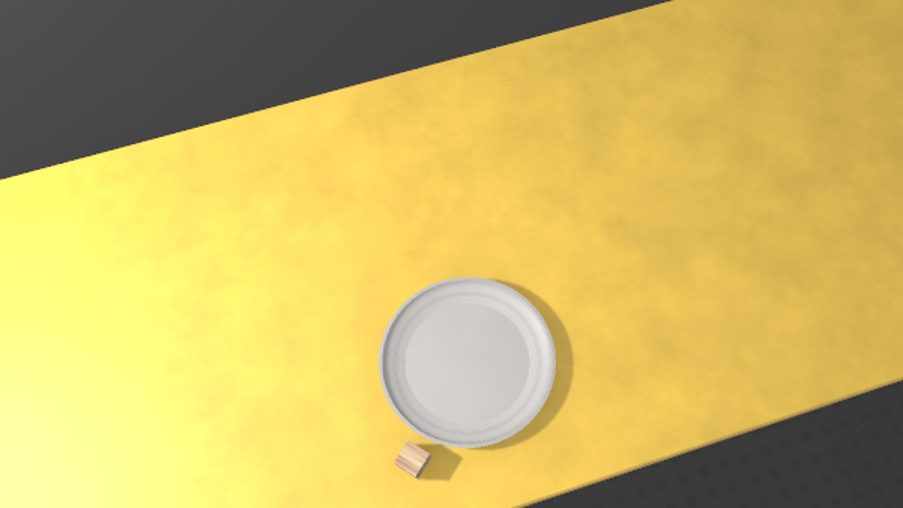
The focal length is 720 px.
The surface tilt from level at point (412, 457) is 0 deg.
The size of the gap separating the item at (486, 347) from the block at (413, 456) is 1.1 centimetres.
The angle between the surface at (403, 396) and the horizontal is 21 deg.
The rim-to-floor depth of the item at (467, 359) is 1.1 centimetres.
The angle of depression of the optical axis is 66 deg.
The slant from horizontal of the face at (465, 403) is 0 deg.
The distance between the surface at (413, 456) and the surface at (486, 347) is 13.8 centimetres.
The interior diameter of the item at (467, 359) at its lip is 17.6 centimetres.
